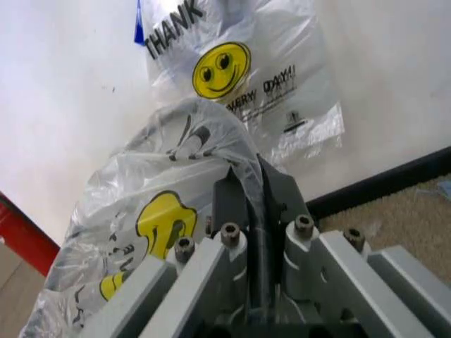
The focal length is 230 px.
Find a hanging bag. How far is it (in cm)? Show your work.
Location: (239, 78)
Endpoints: (150, 82), (331, 82)
Span in the image = 331 − 150 = 181 px
Real span ≈ 33.2 cm
Distance = focal length × real span / span in the image = 230 × 33.2 / 181 = 42.2 cm
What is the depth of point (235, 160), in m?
0.125
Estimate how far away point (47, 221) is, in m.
0.744
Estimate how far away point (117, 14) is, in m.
0.416
